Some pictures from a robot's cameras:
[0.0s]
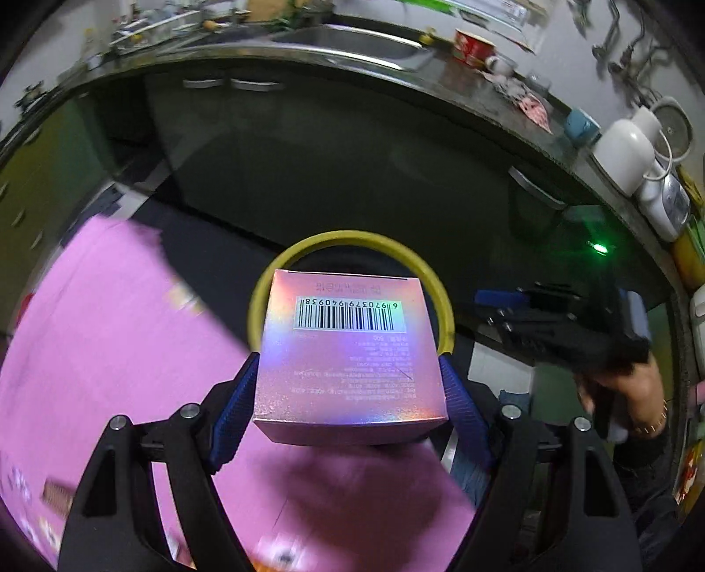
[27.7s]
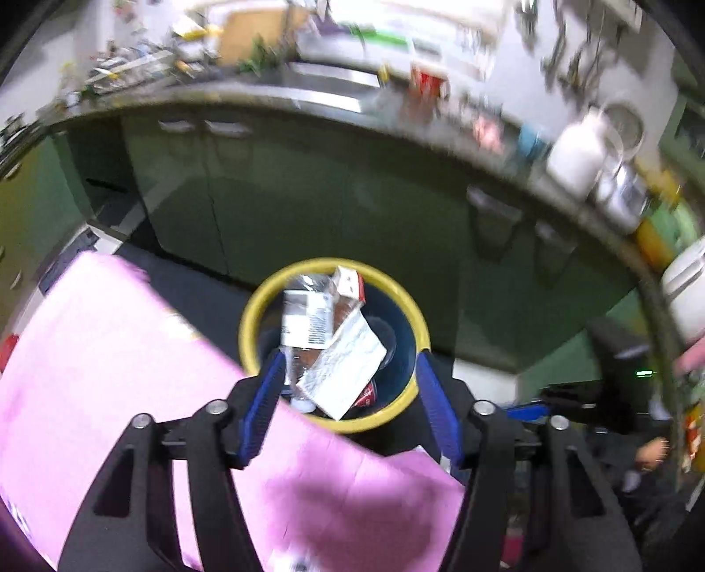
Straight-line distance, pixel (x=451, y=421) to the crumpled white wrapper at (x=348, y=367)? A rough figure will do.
~28 centimeters
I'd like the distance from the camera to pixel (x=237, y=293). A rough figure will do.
~105 centimeters
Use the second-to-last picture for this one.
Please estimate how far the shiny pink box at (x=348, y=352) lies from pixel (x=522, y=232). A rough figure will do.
~58 centimeters
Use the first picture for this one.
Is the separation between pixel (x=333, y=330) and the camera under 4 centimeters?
Nope
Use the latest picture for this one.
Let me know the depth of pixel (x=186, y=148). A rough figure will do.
~57 centimeters
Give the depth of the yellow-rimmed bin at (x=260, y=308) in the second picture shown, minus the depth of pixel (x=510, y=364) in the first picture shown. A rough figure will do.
-70 centimeters
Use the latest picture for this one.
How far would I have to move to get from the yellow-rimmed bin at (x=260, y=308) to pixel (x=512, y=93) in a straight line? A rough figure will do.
~106 centimeters
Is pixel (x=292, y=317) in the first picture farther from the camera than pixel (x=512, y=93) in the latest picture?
Nope
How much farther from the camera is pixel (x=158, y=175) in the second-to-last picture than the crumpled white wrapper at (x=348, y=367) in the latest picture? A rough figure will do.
69 centimeters
